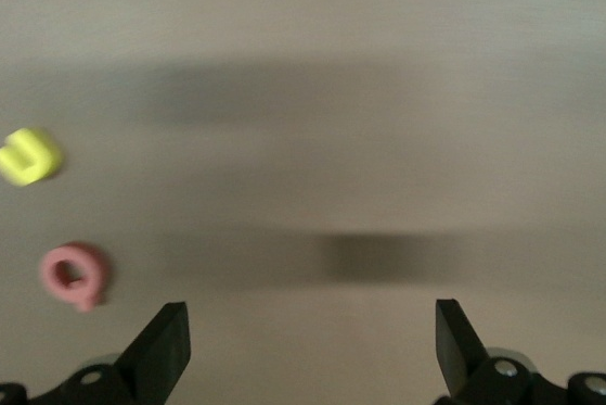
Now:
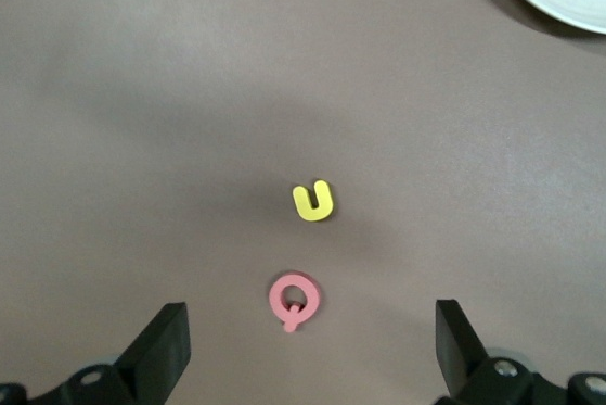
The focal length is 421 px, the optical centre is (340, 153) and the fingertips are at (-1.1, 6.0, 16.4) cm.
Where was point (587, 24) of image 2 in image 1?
out of view
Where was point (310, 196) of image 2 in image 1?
[15, 154]
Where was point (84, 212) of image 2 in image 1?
out of view
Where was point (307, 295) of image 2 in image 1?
[85, 266]
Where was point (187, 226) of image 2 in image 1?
out of view
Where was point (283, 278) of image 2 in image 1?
[45, 258]
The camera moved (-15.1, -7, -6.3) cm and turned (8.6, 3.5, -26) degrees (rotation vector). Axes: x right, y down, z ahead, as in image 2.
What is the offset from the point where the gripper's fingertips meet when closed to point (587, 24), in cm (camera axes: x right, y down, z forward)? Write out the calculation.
Match in image 1: out of view, so can't triangulate
Depth ~ 24.0 cm
Right of the camera ~ 14.2 cm
Down from the camera ~ -7.5 cm
Offset = (right, down, depth) - fingertips = (14.2, -7.5, 24.0) - (-1.1, 6.0, 16.4) = (15.3, -13.5, 7.6) cm
Would closing now pinch that exact spot? no
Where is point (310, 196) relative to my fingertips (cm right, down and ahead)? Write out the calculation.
Match in image 1: (15, 154)
Lens distortion: small
Corrected for the turn = (15, 154) rotated by (-8.6, -3.5, 26) degrees = (-2, 63)
Shift in x = -2 - 310 = -312 px
Pixels from centre = -2 - 340 = -342 px
Depth = (focal length * move right - pixels from centre * move ahead) / shift = (421 * (-15.1) - (-342) * (-6.3)) / (-312) = (-6357.1 - 2154.6) / (-312) = -8511.7 / (-312) = 27.3 cm
Right of the camera = (x - centre x) * depth / focal length = (310 - 340) * 27.3 / 421 = -1.9 cm
Down from the camera = (y - centre y) * depth / focal length = (196 - 153) * 27.3 / 421 = 2.8 cm
Offset = (right, down, depth) - fingertips = (-1.9, 2.8, 27.3) - (-1.1, 6.0, 16.4) = (-0.8, -3.2, 10.9) cm
Would closing now pinch that exact spot? no
